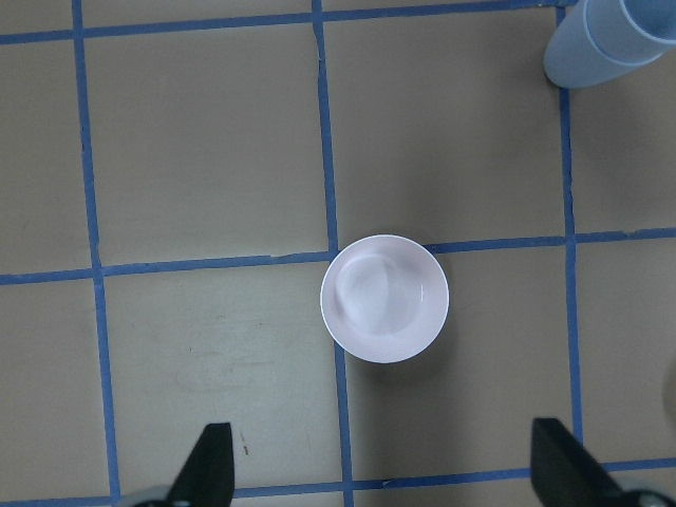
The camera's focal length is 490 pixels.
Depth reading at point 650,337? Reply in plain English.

Roughly 50.1 centimetres.

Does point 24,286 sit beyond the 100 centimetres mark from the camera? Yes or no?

no

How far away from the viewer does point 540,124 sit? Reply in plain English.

Its depth is about 49.2 centimetres.

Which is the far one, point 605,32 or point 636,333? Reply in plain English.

Point 636,333 is deeper.

